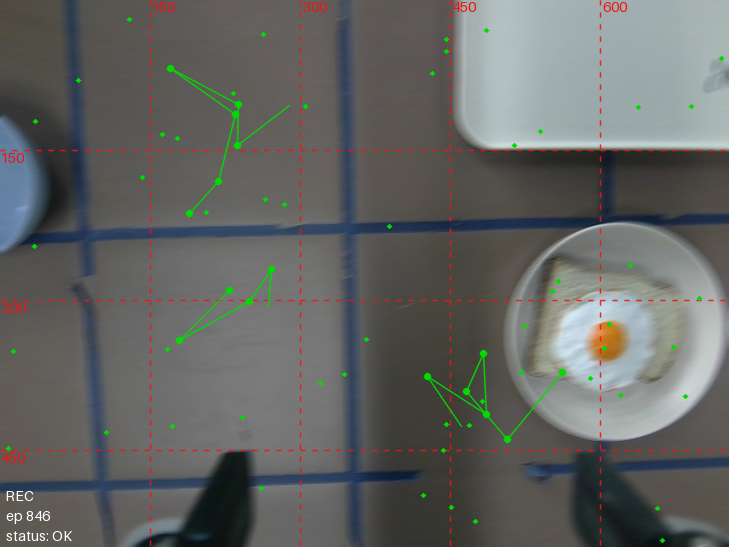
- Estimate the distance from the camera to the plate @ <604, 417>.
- Approximately 49.5 centimeters
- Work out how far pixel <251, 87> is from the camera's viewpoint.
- Approximately 47.4 centimeters
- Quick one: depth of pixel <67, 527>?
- Approximately 50.4 centimeters
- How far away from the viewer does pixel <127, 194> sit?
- Approximately 47.9 centimeters
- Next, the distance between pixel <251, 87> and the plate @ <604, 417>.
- Approximately 44.5 centimeters
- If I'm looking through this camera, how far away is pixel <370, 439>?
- Approximately 50.4 centimeters
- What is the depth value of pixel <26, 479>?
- Approximately 49.9 centimeters
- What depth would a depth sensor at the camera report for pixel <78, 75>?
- Approximately 46.9 centimeters
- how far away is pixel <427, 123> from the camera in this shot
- Approximately 48.0 centimeters
